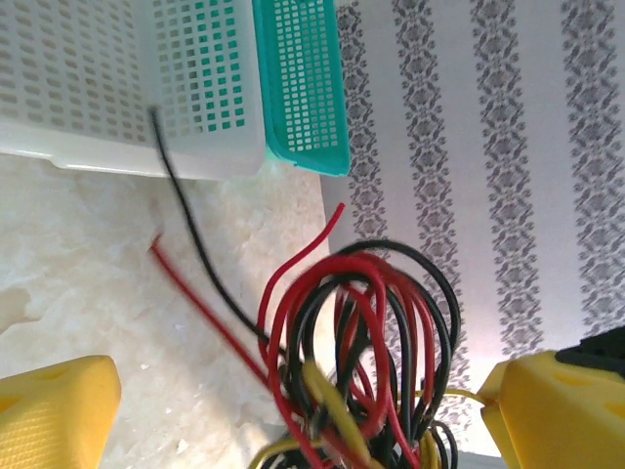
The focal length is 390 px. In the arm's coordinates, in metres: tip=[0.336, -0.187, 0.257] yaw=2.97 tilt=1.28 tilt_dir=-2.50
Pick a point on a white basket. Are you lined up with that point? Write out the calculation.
White basket: pixel (85, 63)
Where the gripper would land if it went straight down: left of the image
Gap right in the image: about 0.064 m
Gap up in the image: about 0.229 m
Image right, in the arm's axes = (cos(yaw), sin(yaw)) = (cos(2.97), sin(2.97)) = (-0.985, 0.171)
Image up, in the arm's axes = (-sin(yaw), cos(yaw)) = (-0.171, -0.985)
Move = gap right * image right + gap up * image up = 0.064 * (-0.985, 0.171) + 0.229 * (-0.171, -0.985) = (-0.102, -0.215) m
New position = tip + move = (0.336, -0.187) + (-0.102, -0.215) = (0.234, -0.402) m
Length of the move = sqrt((-0.102)^2 + (-0.215)^2) = 0.238 m
Lined up (within 0.02 m)? 0.238 >= 0.02, so no
